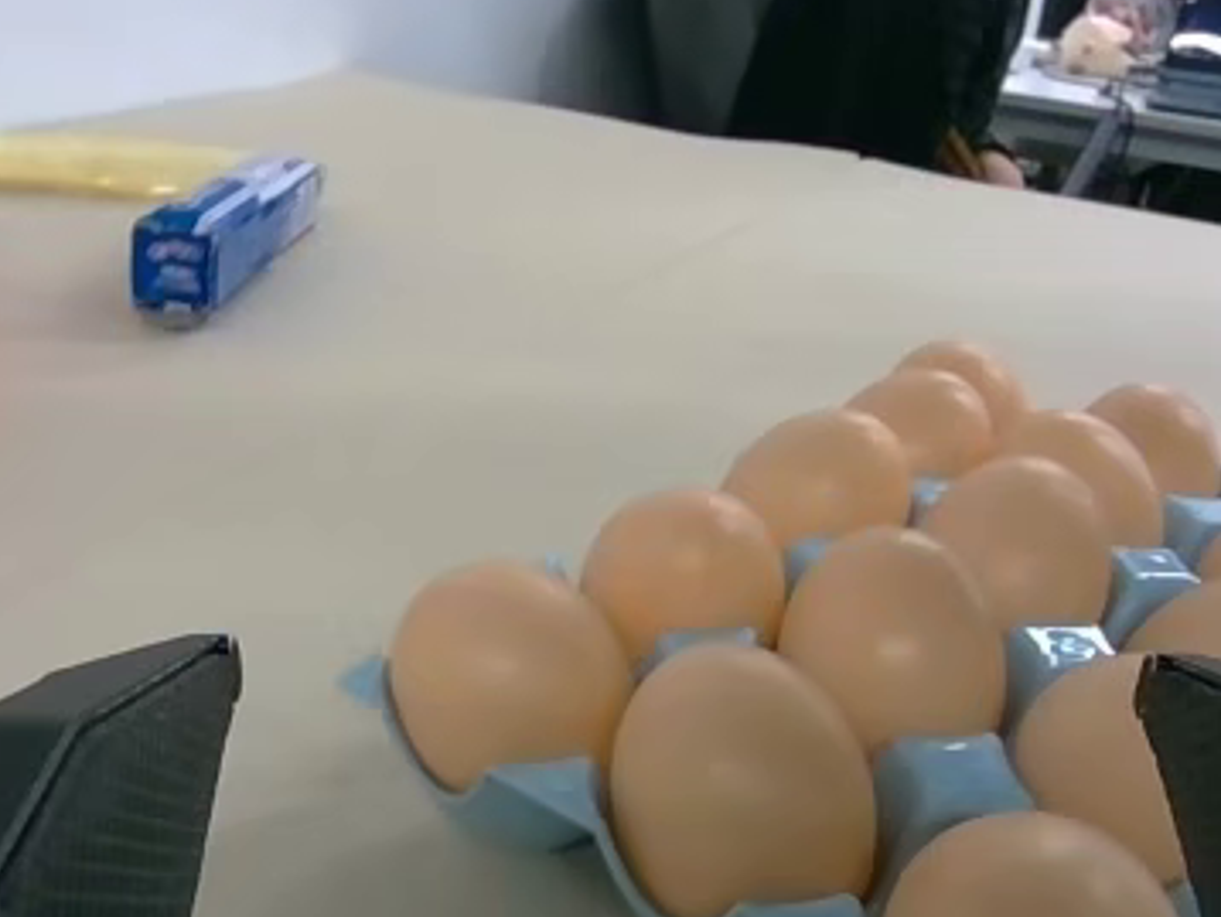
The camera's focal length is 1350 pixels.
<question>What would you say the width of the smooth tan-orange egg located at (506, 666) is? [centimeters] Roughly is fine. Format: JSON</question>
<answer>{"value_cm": 3}</answer>
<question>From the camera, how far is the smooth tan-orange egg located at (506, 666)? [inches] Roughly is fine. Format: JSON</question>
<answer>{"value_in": 8}</answer>
